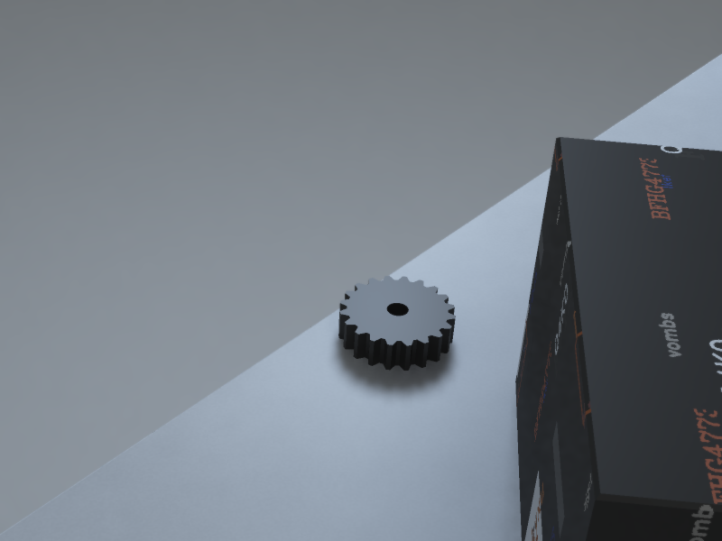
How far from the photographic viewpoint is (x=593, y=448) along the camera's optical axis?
206mm

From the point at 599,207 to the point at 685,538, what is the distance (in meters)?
0.09

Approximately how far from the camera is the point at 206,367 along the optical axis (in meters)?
1.65

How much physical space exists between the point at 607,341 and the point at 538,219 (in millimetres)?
185

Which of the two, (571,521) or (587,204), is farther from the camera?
(587,204)

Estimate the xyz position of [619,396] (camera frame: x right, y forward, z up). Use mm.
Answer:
(46, 217, -22)

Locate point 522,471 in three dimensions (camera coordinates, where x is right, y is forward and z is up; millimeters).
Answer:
(40, 304, -50)

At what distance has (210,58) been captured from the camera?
2.42m

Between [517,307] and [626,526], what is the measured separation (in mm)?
173

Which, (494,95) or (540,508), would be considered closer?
(540,508)

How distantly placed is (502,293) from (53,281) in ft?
4.90

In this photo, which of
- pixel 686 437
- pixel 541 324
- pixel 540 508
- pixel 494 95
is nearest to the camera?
pixel 686 437

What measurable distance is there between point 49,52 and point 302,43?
19.90 inches

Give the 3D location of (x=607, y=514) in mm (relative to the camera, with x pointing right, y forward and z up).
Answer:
(40, 198, -40)

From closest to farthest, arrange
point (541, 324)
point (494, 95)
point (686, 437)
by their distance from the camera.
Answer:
point (686, 437) < point (541, 324) < point (494, 95)

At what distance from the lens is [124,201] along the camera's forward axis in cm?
197.4

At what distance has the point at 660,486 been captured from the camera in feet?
0.65

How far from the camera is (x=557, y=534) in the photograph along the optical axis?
0.23m

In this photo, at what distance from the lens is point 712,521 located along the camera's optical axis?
19.7 centimetres

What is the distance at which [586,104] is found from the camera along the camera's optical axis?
2350 mm

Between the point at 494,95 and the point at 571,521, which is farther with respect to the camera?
the point at 494,95

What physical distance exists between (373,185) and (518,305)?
5.560ft

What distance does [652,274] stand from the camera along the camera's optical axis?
0.25 metres
